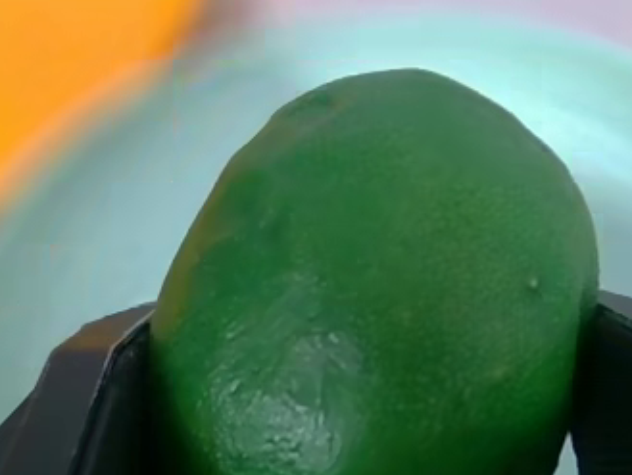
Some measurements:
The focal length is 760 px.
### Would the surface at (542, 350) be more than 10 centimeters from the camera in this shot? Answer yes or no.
no

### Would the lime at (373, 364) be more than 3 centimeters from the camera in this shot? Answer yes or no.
yes

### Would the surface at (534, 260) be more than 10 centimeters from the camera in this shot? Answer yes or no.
no

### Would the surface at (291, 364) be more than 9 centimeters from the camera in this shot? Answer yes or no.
no

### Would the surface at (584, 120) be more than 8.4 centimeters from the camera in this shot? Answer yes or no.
yes

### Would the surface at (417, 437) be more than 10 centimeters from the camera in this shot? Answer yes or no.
no

